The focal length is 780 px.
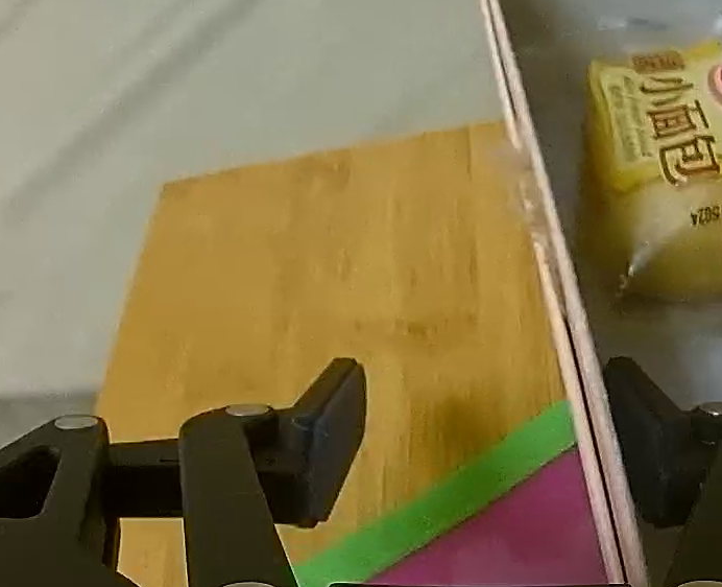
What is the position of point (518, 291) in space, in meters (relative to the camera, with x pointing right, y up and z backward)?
(0.038, 0.000, -0.187)

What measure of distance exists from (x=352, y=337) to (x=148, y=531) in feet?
0.228

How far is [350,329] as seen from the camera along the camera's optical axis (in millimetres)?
195

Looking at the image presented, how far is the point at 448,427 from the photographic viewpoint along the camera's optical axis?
169mm

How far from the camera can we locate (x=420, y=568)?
0.147 meters

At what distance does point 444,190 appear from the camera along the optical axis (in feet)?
0.712

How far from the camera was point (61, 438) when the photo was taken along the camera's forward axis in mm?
96

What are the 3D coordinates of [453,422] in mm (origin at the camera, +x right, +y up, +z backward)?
(20, -28, -169)

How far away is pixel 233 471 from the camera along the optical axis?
8.9 centimetres

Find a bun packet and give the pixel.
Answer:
[682, 177]

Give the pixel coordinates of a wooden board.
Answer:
(329, 250)

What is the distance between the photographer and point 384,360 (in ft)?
0.611

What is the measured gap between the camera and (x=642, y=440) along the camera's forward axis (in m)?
0.099
